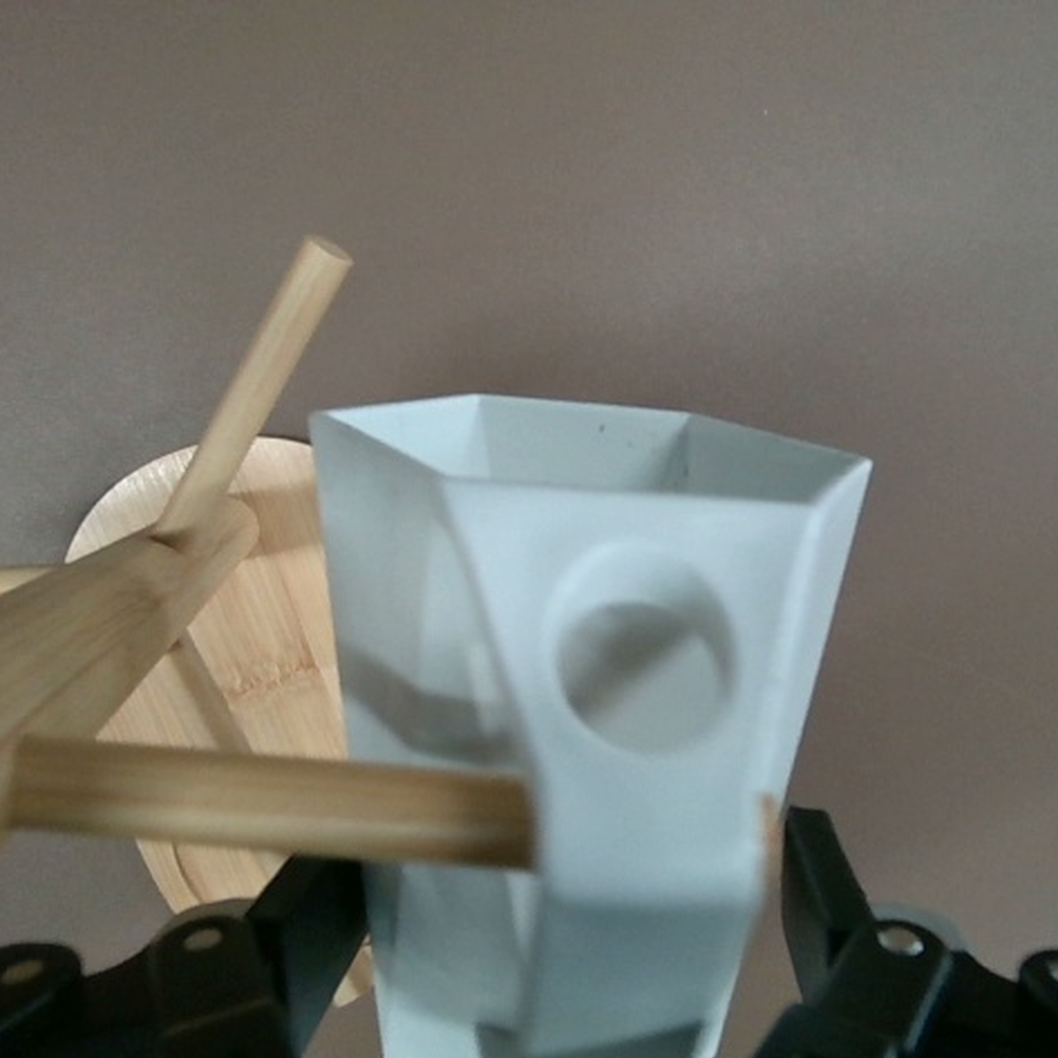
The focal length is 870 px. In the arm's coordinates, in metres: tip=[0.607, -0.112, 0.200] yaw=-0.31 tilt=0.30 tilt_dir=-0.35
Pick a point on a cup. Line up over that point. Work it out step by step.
Cup: pixel (647, 515)
Where the gripper would land: (576, 874)
Gap right in the image: about 0.002 m
Gap up in the image: about 0.071 m
Image right, in the arm's axes = (cos(yaw), sin(yaw)) = (cos(-0.31), sin(-0.31)) = (0.952, -0.305)
Image up, in the arm's axes = (-sin(yaw), cos(yaw)) = (0.305, 0.952)
Move = gap right * image right + gap up * image up = 0.002 * (0.952, -0.305) + 0.071 * (0.305, 0.952) = (0.024, 0.067) m
New position = tip + move = (0.607, -0.112) + (0.024, 0.067) = (0.631, -0.045) m
Length of the move = sqrt(0.024^2 + 0.067^2) = 0.071 m
Lined up before the move (within 0.02 m)? 0.071 >= 0.02, so no
